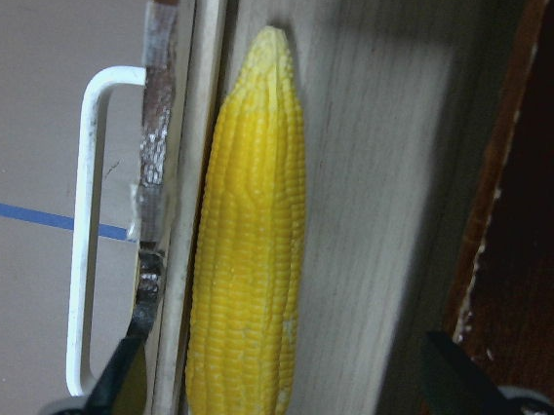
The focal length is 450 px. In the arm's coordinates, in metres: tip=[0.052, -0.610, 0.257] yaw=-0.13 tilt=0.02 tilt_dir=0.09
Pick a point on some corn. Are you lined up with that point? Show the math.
Corn: at (252, 230)
Where the gripper would land: (277, 335)
Offset right in the picture ~ -0.008 m
Offset up in the picture ~ 0.041 m
Picture right, in the arm's axes = (cos(yaw), sin(yaw)) = (cos(-0.13), sin(-0.13)) = (0.992, -0.130)
Picture up, in the arm's axes = (-sin(yaw), cos(yaw)) = (0.130, 0.992)
Move = offset right * picture right + offset up * picture up = -0.008 * (0.992, -0.130) + 0.041 * (0.130, 0.992) = (-0.003, 0.042) m
New position = tip + move = (0.052, -0.610) + (-0.003, 0.042) = (0.049, -0.568) m
Length of the move = sqrt((-0.003)**2 + 0.042**2) = 0.042 m
Lined up (within 0.02 m)? 0.042 >= 0.02, so no
